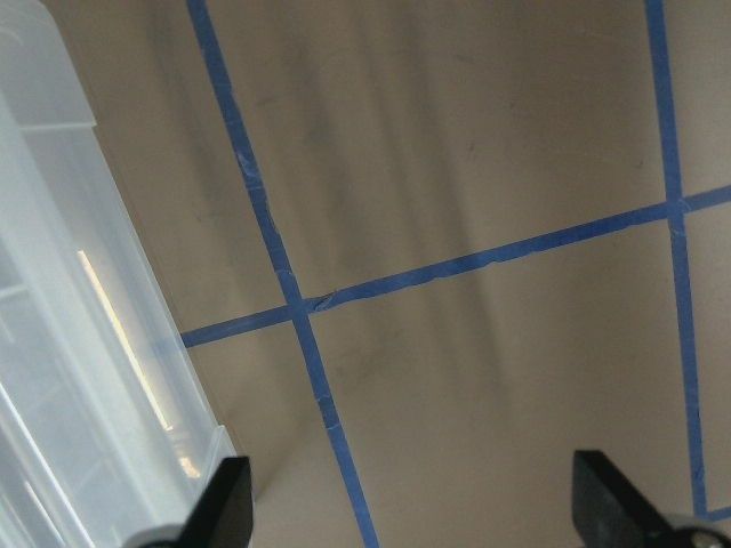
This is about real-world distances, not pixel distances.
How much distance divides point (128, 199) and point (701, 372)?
0.38 metres

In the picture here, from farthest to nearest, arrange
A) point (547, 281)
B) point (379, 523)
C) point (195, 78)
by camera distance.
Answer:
point (379, 523) > point (547, 281) > point (195, 78)

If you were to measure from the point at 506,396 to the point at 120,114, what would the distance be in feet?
0.94

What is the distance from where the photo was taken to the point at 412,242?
12.42 inches

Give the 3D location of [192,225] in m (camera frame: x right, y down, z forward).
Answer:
(-0.100, -0.028, 0.303)

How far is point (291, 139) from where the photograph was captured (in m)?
0.29

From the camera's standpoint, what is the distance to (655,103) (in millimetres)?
302

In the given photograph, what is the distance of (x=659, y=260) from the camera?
32.9 centimetres

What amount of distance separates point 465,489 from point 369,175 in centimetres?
22.5

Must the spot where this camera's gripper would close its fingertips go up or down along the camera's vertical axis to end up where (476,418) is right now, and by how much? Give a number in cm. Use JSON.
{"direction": "down", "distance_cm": 3.8}

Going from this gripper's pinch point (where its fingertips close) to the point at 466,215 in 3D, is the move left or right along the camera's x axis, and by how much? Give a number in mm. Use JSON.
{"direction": "right", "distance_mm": 46}

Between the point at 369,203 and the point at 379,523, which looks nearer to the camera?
the point at 369,203

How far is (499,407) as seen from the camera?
351 millimetres

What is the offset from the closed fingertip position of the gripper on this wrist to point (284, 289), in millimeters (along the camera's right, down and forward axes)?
(-61, -48, 158)

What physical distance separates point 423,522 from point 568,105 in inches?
11.38

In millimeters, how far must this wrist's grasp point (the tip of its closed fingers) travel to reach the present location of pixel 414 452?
207

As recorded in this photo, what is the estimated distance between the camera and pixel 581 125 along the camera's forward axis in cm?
30.3

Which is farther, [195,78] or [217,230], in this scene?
[217,230]

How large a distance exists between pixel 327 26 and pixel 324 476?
277mm

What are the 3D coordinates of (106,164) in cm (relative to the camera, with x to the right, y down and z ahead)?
(-14.3, -6.0, 29.1)

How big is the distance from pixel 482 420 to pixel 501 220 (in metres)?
0.13

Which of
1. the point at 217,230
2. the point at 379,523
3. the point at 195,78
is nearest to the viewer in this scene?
the point at 195,78

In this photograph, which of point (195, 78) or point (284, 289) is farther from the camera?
point (284, 289)

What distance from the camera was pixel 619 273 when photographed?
33.0 centimetres

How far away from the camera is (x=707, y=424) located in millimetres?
366

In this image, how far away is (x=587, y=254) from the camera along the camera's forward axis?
325 mm

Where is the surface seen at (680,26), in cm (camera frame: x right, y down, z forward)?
(17.2, -13.7, 29.1)
